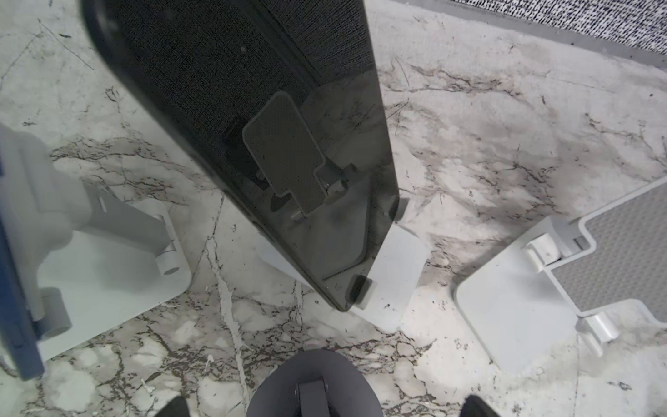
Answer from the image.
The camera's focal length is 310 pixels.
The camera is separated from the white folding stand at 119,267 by 0.186m.
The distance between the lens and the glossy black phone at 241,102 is 0.072m.
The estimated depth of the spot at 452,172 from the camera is 0.251m.
